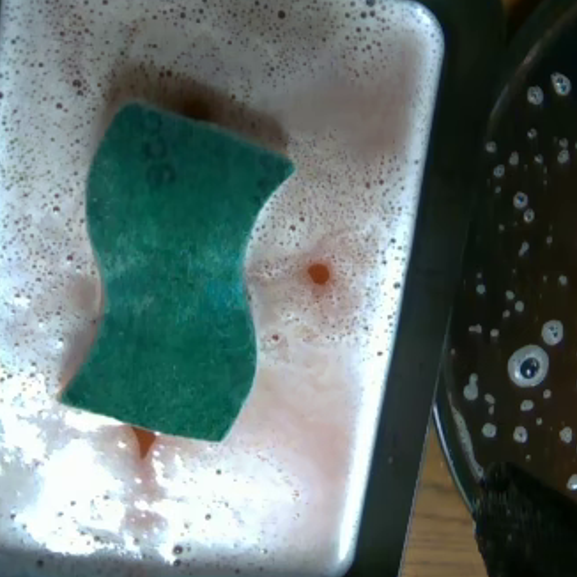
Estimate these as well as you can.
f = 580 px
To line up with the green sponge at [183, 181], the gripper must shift left.
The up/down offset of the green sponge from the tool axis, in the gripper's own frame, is 0.015 m up.
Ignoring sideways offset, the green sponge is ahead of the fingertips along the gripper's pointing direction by 0.131 m.
